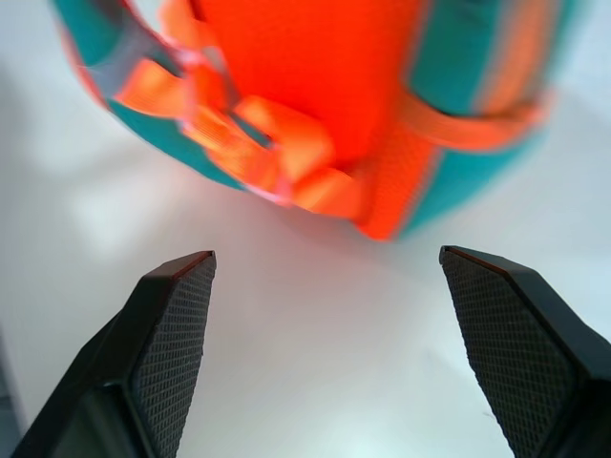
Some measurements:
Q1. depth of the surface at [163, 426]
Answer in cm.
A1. 6.6 cm

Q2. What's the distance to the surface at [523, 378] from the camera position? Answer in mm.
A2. 67 mm

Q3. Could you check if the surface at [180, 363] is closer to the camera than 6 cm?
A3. nope

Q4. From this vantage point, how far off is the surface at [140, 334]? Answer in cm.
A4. 6.2 cm

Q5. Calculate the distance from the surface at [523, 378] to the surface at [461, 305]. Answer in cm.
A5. 2.7 cm

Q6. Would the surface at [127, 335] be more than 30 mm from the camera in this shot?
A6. yep

